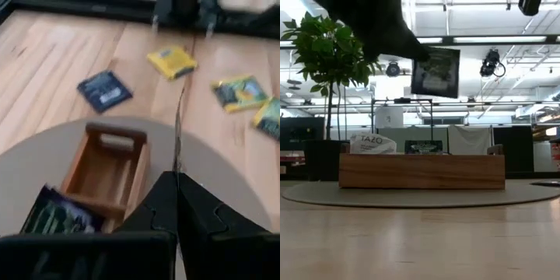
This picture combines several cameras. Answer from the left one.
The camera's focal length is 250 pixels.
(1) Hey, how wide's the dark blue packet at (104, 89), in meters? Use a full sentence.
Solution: The dark blue packet at (104, 89) is roughly 0.065 meters across.
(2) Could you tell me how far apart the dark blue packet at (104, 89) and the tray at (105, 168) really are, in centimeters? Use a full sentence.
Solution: The dark blue packet at (104, 89) and the tray at (105, 168) are 14.6 centimeters apart.
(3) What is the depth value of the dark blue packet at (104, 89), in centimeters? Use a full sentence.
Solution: From the lens, the dark blue packet at (104, 89) is about 39.9 centimeters away.
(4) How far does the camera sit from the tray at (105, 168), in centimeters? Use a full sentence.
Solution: The distance from the camera to the tray at (105, 168) is 31.2 centimeters.
